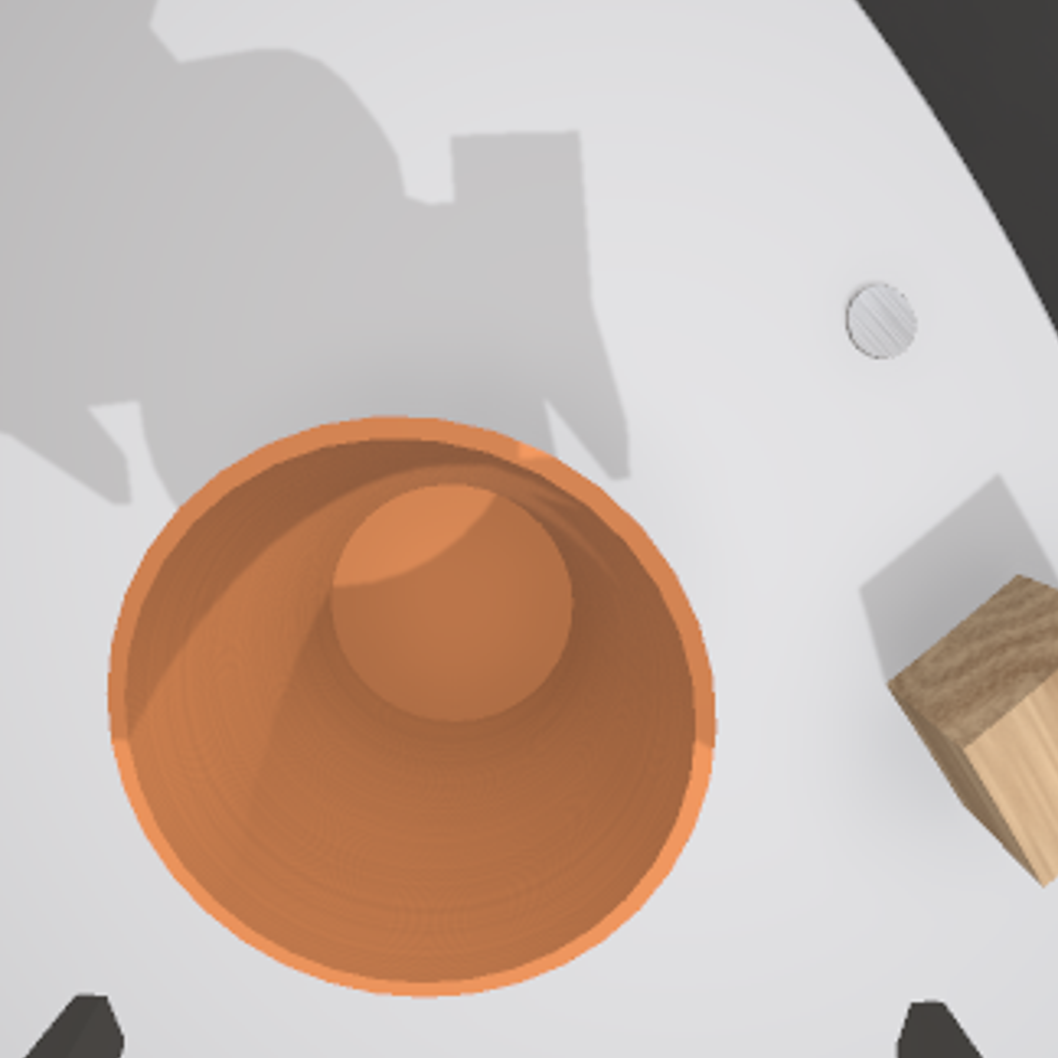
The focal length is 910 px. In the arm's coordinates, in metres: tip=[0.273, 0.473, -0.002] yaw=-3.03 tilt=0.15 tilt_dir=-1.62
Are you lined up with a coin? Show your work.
Coin: at (880, 321)
Going straight down, the gripper lands at: (509, 822)
Error right in the picture: about 0.090 m
Error up in the picture: about 0.102 m
Picture right, in the arm's axes = (cos(yaw), sin(yaw)) = (cos(-3.03), sin(-3.03)) = (-0.994, -0.111)
Picture up, in the arm's axes = (-sin(yaw), cos(yaw)) = (0.111, -0.994)
Move = error right * picture right + error up * picture up = 0.090 * (-0.994, -0.111) + 0.102 * (0.111, -0.994) = (-0.078, -0.111) m
New position = tip + move = (0.273, 0.473) + (-0.078, -0.111) = (0.195, 0.362) m
Distance to move = sqrt((-0.078)^2 + (-0.111)^2) = 0.136 m
Lined up (within 0.02 m)? 0.136 >= 0.02, so no
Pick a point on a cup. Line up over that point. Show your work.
Cup: at (413, 706)
Going straight down, the gripper lands at: (509, 822)
Error right in the picture: about -0.025 m
Error up in the picture: about 0.008 m
Picture right, in the arm's axes = (cos(yaw), sin(yaw)) = (cos(-3.03), sin(-3.03)) = (-0.994, -0.111)
Picture up, in the arm's axes = (-sin(yaw), cos(yaw)) = (0.111, -0.994)
Move = error right * picture right + error up * picture up = -0.025 * (-0.994, -0.111) + 0.008 * (0.111, -0.994) = (0.026, -0.005) m
New position = tip + move = (0.273, 0.473) + (0.026, -0.005) = (0.299, 0.468) m
Distance to move = sqrt(0.026^2 + (-0.005)^2) = 0.026 m
Lined up before moving (within 0.02 m)? 0.026 >= 0.02, so no
